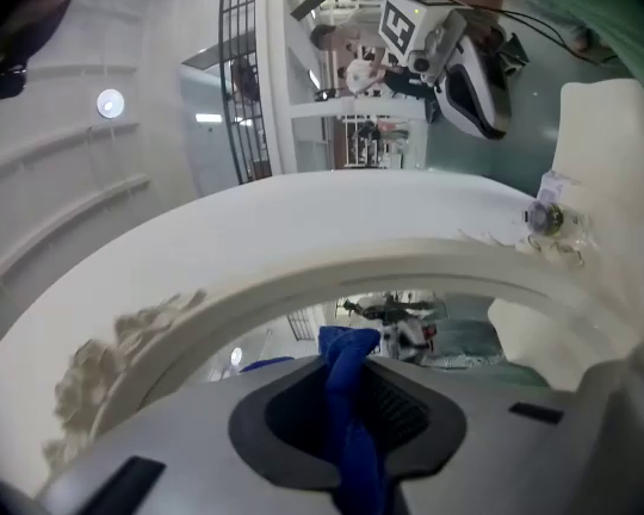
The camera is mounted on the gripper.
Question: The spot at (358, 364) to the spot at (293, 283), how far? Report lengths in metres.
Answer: Looks like 0.130 m.

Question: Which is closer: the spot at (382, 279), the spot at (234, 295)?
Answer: That would be the spot at (234, 295).

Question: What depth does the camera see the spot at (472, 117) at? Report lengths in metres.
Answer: Roughly 0.107 m.

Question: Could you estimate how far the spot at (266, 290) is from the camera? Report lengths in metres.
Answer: The spot at (266, 290) sits about 0.196 m away.

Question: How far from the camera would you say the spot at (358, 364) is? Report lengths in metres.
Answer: The spot at (358, 364) sits about 0.089 m away.

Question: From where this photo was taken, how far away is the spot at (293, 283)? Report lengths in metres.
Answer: I'd estimate 0.205 m.

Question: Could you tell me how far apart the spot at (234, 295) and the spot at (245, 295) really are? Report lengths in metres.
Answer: My estimate is 0.011 m.

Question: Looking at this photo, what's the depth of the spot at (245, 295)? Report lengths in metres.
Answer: I'd say 0.187 m.

